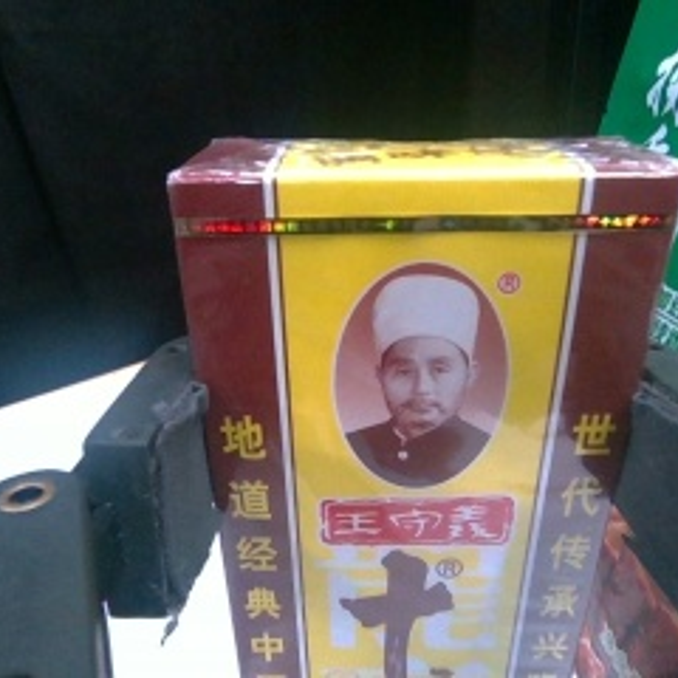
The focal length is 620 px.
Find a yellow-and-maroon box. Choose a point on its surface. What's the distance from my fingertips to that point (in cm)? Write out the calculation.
Where the fingertips would meet: at (400, 374), depth ≈ 11.2 cm
Yellow-and-maroon box: at (422, 278), depth ≈ 7.8 cm
Ahead = object depth - fingertip depth = 7.8 - 11.2 = -3.4 cm
Right of the fingertips ≈ 0.0 cm
Down from the fingertips ≈ -1.4 cm
Straight-line distance = √(ahead² + right² + down²) = √((-3.4)² + 0.0² + (-1.4)²) = 3.7 cm
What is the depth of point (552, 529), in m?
0.093
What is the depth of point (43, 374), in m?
1.148
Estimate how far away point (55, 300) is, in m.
1.100
